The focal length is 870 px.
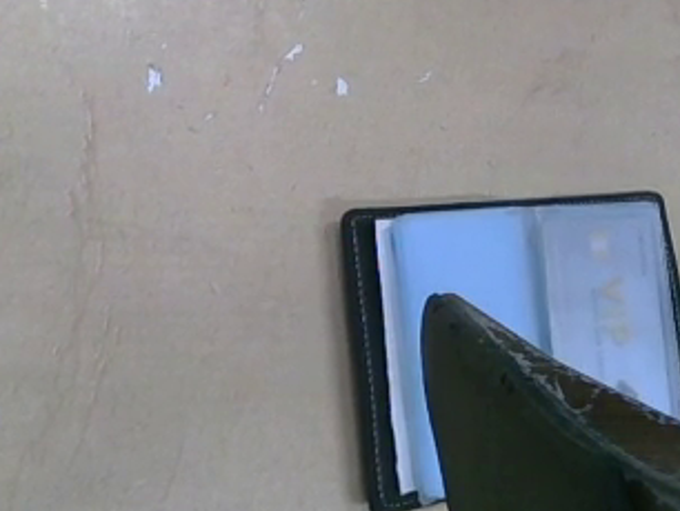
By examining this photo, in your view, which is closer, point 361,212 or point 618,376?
point 361,212

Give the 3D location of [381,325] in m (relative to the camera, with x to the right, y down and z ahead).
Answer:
(0.013, 0.023, 0.303)

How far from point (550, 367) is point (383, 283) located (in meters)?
0.191

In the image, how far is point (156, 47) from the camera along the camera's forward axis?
0.284m

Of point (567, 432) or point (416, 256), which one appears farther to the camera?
point (416, 256)

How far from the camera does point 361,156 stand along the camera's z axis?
0.318 meters

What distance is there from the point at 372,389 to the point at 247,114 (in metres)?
0.103

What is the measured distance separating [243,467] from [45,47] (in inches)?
5.97

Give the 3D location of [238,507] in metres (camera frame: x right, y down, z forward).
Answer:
(-0.034, 0.082, 0.289)

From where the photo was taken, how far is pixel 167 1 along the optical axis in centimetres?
28.7

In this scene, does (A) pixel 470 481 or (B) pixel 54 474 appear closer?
(A) pixel 470 481

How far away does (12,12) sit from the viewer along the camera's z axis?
0.261m

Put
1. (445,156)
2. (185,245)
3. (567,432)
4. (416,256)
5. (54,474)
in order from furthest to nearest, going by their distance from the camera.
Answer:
(445,156), (416,256), (185,245), (54,474), (567,432)

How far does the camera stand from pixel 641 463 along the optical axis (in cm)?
8.3

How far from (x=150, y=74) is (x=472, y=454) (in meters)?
0.199

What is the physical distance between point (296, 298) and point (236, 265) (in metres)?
0.025

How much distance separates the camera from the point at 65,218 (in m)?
0.267

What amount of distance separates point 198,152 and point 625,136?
0.192 meters

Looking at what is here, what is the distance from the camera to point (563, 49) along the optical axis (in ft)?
1.205

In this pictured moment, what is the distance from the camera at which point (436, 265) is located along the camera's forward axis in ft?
1.029

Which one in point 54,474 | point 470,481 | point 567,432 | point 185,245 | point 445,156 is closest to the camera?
point 567,432

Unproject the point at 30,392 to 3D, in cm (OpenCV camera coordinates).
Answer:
(-9.4, 4.2, 25.9)

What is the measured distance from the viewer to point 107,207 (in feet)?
0.896
